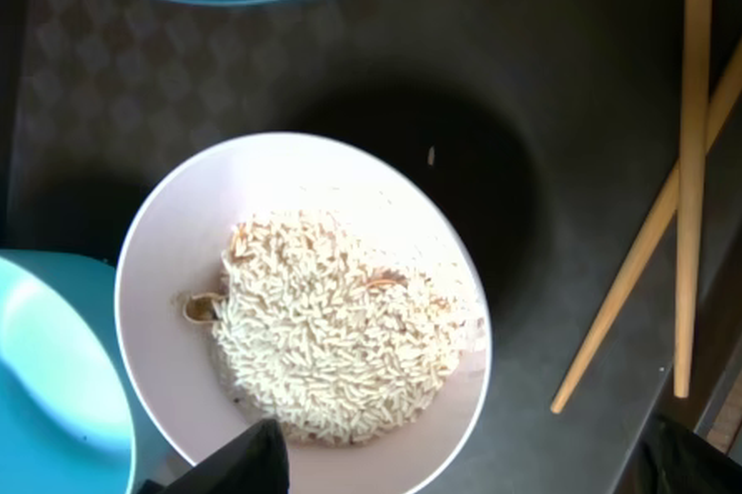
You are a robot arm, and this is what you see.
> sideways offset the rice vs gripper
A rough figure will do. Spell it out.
Left forty-two millimetres.
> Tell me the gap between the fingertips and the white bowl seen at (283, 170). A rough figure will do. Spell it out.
One hundred twenty millimetres.
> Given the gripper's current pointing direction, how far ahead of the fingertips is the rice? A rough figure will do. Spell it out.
Ninety-three millimetres.
